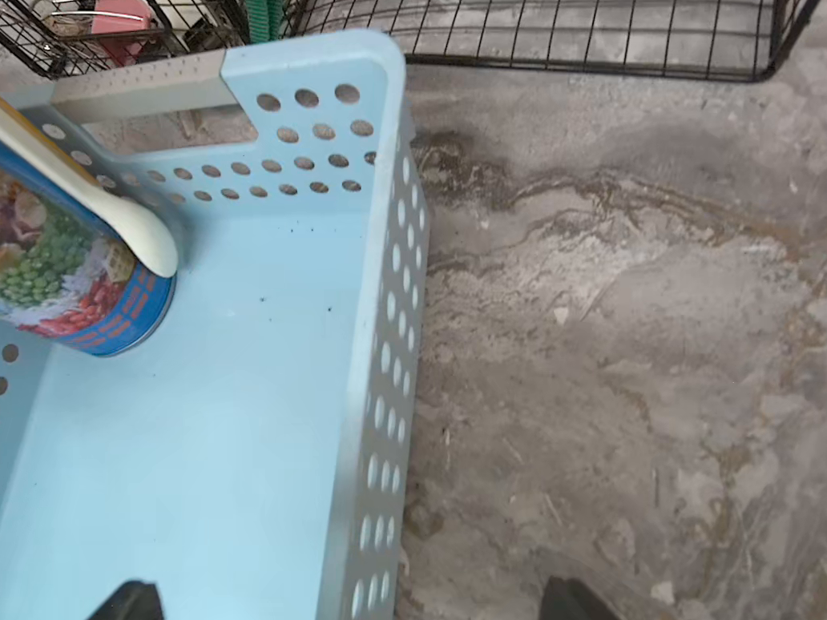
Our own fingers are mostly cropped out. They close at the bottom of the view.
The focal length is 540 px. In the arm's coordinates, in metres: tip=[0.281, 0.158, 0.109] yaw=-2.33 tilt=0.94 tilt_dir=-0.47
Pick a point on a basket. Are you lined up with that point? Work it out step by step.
Basket: at (203, 463)
Where the gripper would land if lowered vertically: (467, 586)
Offset right in the image: about -0.109 m
Offset up in the image: about 0.042 m
Image right, in the arm's axes = (cos(yaw), sin(yaw)) = (cos(-2.33), sin(-2.33)) = (-0.688, -0.725)
Image up, in the arm's axes = (-sin(yaw), cos(yaw)) = (0.725, -0.688)
Move = offset right * image right + offset up * image up = -0.109 * (-0.688, -0.725) + 0.042 * (0.725, -0.688) = (0.105, 0.050) m
Goal = tip + move = (0.281, 0.158) + (0.105, 0.050) = (0.386, 0.208) m
Distance to move = sqrt(0.105^2 + 0.050^2) = 0.116 m
Lined up (within 0.02 m)? 0.116 >= 0.02, so no
